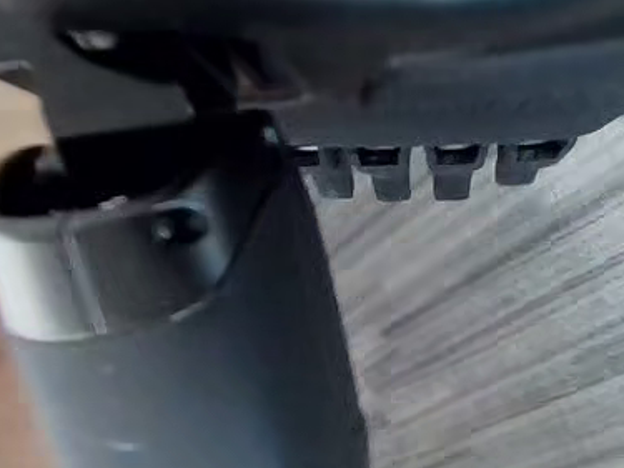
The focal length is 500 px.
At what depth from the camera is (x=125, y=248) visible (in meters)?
0.048

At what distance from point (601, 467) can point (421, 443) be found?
265mm

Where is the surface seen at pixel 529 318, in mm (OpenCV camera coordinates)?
(280, 108, 607)

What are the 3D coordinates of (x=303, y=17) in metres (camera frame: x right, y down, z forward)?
(0.000, -0.020, 0.048)

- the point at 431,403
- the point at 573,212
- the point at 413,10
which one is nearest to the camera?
the point at 413,10

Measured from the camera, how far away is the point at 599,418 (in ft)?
1.901

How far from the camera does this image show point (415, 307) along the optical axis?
705 millimetres

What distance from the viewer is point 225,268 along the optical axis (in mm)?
50

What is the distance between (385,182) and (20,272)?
9.1 cm

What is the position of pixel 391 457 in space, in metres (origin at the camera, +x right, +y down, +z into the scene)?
(0.129, 0.366, 0.791)

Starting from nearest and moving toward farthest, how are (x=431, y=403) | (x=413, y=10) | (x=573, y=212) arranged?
(x=413, y=10), (x=573, y=212), (x=431, y=403)

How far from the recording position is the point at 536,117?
0.218 ft

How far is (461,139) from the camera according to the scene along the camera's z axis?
77 millimetres

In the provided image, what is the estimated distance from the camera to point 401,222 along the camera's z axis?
2.249 feet

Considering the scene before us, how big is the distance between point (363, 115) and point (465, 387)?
2.282 feet

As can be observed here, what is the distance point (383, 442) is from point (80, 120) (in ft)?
2.727

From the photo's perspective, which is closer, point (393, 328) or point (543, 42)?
point (543, 42)

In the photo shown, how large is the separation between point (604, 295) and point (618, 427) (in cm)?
17.9

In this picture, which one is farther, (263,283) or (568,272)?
(568,272)

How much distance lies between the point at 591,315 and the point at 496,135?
1.925ft

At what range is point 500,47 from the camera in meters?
0.049

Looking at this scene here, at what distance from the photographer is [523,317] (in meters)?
0.612
